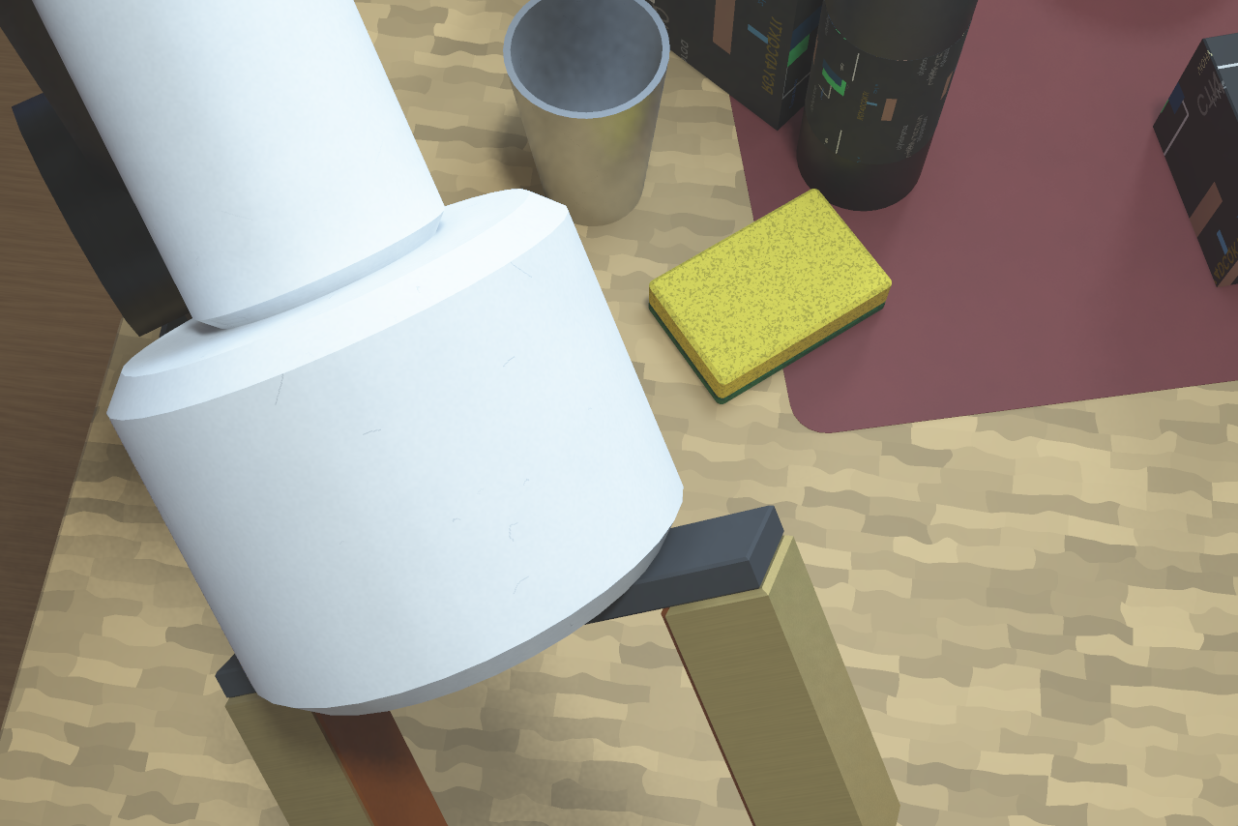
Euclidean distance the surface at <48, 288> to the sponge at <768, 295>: 126.0 cm
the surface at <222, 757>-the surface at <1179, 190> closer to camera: the surface at <222, 757>
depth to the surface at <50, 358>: 163.9 cm
